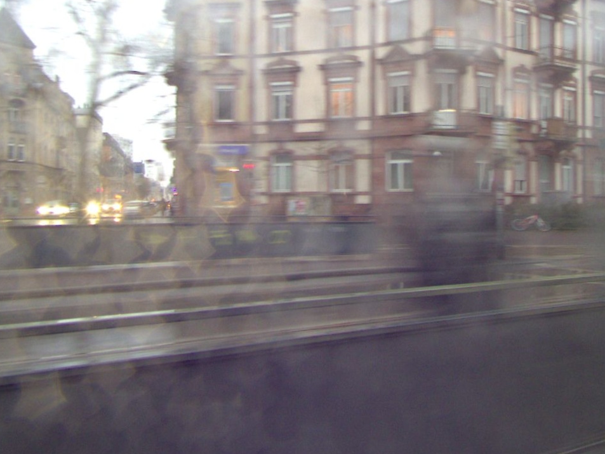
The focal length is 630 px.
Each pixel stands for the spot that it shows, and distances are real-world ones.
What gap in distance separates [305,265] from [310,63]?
912 inches

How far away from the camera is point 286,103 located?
3879 cm

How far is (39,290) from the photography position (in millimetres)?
9117

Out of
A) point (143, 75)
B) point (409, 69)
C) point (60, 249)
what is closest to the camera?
point (60, 249)

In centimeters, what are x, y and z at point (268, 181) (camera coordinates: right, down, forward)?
(-191, -240, 3422)

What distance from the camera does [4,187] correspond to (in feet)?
205

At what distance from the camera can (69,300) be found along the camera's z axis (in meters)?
8.98

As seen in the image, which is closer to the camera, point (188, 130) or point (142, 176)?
point (142, 176)

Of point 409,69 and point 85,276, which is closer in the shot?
point 85,276

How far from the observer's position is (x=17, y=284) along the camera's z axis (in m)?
9.18

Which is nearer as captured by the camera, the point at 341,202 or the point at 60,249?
the point at 60,249

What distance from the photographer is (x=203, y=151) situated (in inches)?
1354

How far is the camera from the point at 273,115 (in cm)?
3412

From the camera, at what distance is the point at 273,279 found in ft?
36.6

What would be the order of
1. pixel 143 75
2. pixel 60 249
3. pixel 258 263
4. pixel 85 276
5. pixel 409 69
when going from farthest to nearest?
pixel 409 69, pixel 143 75, pixel 258 263, pixel 60 249, pixel 85 276

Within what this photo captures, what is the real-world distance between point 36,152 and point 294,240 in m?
60.8

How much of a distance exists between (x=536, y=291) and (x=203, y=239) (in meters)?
9.86

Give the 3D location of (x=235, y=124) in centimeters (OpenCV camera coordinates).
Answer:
(-376, -547, 3428)

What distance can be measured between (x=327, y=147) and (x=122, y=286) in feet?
79.3

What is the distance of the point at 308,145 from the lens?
3345 centimetres

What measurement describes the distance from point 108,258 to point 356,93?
23.1 meters

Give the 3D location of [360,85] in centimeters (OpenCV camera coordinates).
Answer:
(301, -708, 3242)

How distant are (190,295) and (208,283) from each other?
2234 mm
